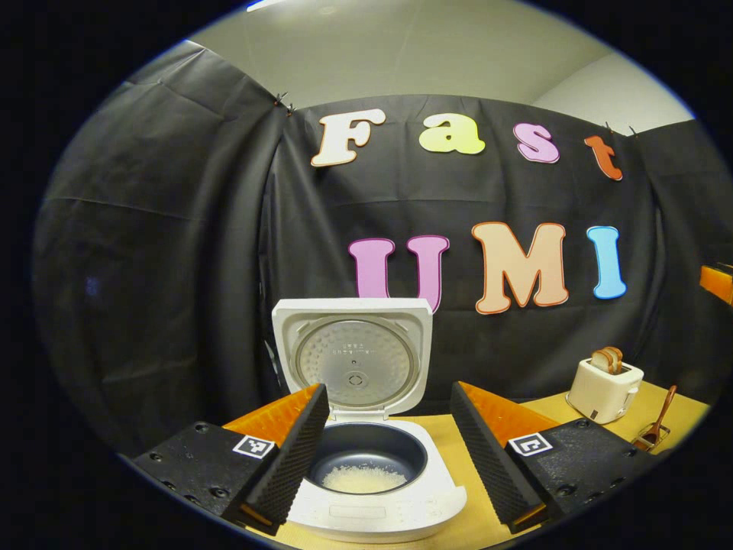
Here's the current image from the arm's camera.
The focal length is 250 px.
### Along the viewing direction, how far away is pixel [319, 104]? Tell me briefly.
I'd estimate 982 millimeters.

### pixel [479, 440] or pixel [247, 209] nearer to camera
Tell me briefly.
The nearer one is pixel [479, 440].

### Looking at this photo, what's the depth of pixel [269, 266]? Tell me briefly.
Depth: 730 millimeters.

### Estimate depth: pixel [524, 197]. Tell me briefly.
About 626 millimeters.

### Depth of pixel [301, 270] from the viewer? Tell me briefly.
Pixel [301, 270] sits about 733 millimeters away.

### How far are pixel [269, 266] and pixel [479, 440] from each other? Tell me briefly.
Roughly 752 millimeters in a straight line.

### Camera distance of pixel [373, 245]? Tell me briefly.
It's about 692 millimeters away.

